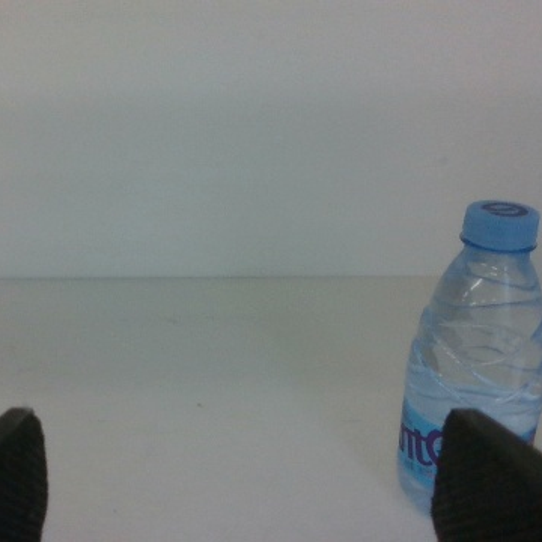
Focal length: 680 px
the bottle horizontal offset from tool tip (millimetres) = right by 119
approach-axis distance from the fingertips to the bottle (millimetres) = 184
